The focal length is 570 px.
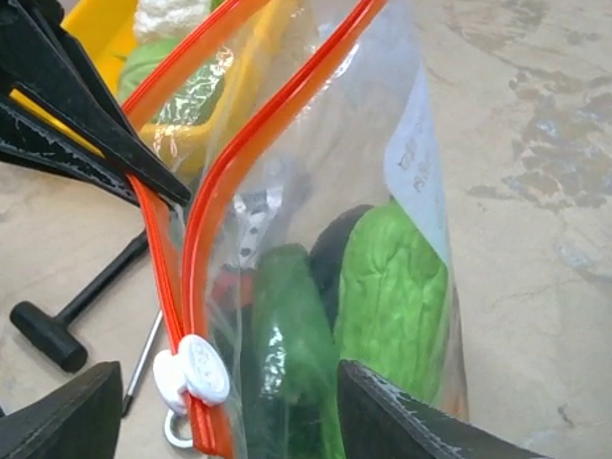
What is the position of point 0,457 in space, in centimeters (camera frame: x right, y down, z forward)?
(-4.2, 3.2, 7.4)

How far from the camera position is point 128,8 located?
70.2 centimetres

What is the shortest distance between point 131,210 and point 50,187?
0.100 metres

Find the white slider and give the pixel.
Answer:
(194, 372)

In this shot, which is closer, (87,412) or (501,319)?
(87,412)

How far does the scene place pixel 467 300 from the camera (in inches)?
15.70

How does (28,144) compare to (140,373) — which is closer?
(28,144)

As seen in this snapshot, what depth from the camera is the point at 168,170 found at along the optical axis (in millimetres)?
175

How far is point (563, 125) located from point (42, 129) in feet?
1.465

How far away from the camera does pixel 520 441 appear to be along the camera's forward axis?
336 mm

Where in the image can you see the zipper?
(245, 133)

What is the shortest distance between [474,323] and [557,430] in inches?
3.05

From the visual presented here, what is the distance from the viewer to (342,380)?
137 mm

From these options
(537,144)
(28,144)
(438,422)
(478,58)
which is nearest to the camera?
(438,422)

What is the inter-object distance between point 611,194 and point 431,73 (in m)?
0.199

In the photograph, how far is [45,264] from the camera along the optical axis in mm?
462

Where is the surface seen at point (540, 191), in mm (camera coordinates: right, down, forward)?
(173, -28, 452)

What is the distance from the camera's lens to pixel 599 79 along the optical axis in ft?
1.723

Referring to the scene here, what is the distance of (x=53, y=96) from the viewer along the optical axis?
0.491 ft
